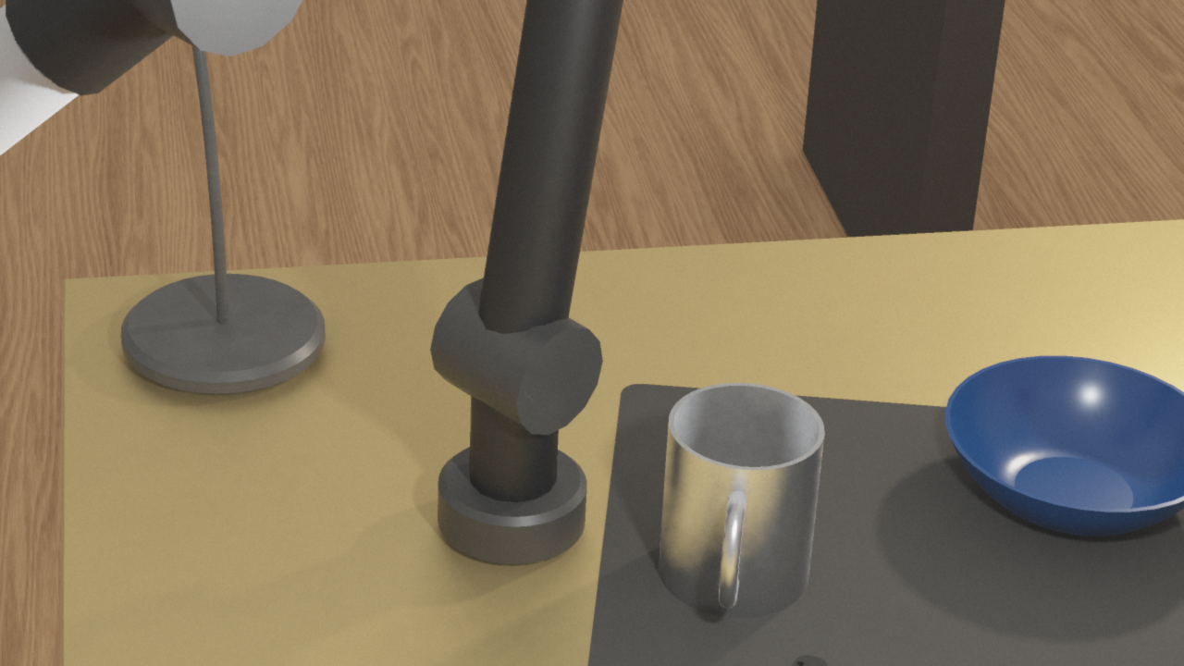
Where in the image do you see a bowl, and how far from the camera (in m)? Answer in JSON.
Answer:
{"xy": [1072, 442], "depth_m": 1.568}

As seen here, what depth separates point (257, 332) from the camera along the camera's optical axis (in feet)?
5.315

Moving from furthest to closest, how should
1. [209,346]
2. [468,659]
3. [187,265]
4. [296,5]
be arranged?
[187,265]
[209,346]
[468,659]
[296,5]

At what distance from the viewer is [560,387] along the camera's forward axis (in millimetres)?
1399

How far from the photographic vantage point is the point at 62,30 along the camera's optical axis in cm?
91.8

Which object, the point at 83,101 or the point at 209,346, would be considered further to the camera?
the point at 83,101

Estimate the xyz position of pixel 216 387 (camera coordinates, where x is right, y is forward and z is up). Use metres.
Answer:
(-0.239, 1.578, -0.034)

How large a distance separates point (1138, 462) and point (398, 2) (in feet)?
7.948

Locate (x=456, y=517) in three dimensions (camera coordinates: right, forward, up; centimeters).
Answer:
(-7.9, 144.2, -10.7)

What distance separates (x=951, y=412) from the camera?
1519 mm

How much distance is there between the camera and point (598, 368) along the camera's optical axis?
141.8cm

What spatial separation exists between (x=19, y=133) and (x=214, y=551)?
20.87 inches

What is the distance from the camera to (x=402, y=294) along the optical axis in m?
1.703

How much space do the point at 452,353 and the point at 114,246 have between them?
1.819 metres

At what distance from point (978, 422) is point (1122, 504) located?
4.01 inches

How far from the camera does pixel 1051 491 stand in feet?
5.010

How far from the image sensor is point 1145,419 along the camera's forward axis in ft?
5.113

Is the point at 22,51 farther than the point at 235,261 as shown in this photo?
No
